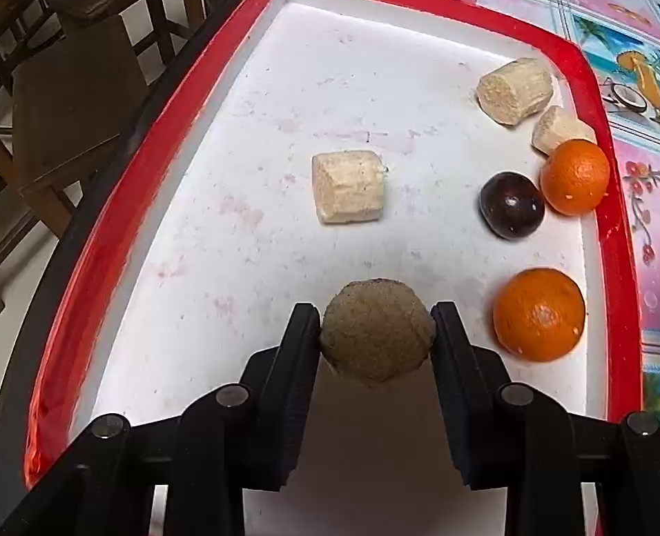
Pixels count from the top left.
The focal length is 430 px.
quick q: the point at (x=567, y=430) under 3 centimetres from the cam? no
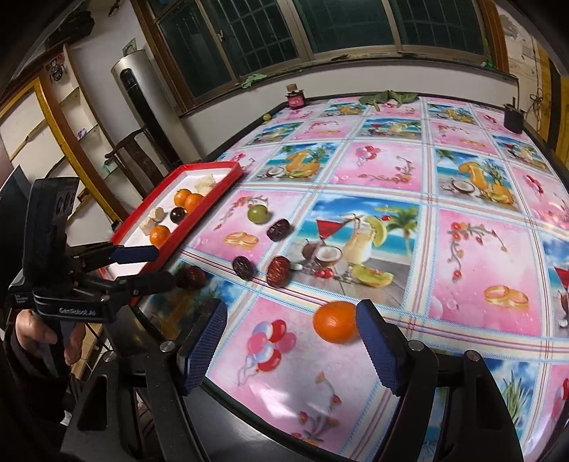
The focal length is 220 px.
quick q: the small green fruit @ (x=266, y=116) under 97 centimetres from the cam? yes
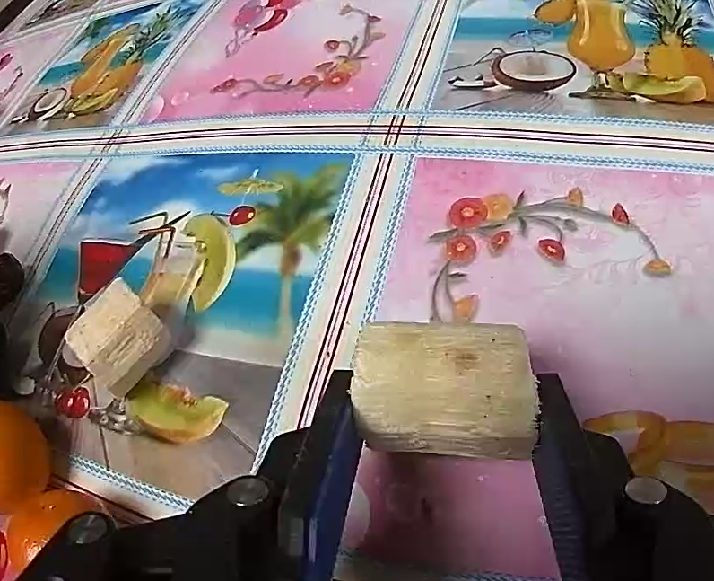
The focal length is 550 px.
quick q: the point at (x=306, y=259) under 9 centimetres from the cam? no
